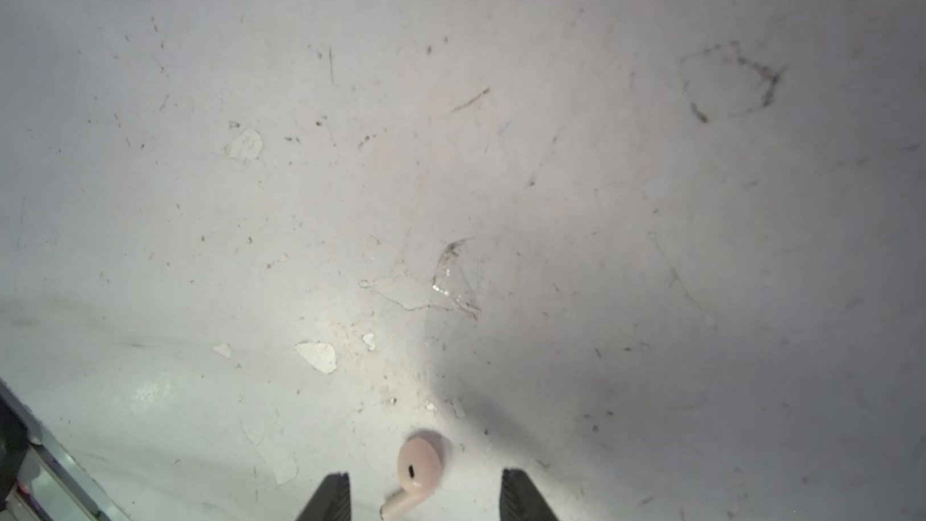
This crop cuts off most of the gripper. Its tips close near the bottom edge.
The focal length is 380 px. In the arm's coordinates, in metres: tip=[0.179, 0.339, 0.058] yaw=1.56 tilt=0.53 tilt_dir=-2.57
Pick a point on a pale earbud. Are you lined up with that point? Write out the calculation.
Pale earbud: pixel (418, 457)
Spot straight below the gripper: (459, 427)
Gap right in the picture: about -0.014 m
Gap up in the picture: about -0.010 m
Picture right, in the arm's axes = (cos(yaw), sin(yaw)) = (cos(1.56), sin(1.56)) = (0.011, 1.000)
Picture up, in the arm's axes = (-sin(yaw), cos(yaw)) = (-1.000, 0.011)
Move = gap right * picture right + gap up * picture up = -0.014 * (0.011, 1.000) + (-0.010) * (-1.000, 0.011) = (0.010, -0.014) m
New position = tip + move = (0.179, 0.339) + (0.010, -0.014) = (0.189, 0.325) m
Length of the move = sqrt(0.010^2 + (-0.014)^2) = 0.017 m
Lined up (within 0.02 m)? 0.017 < 0.02, so yes
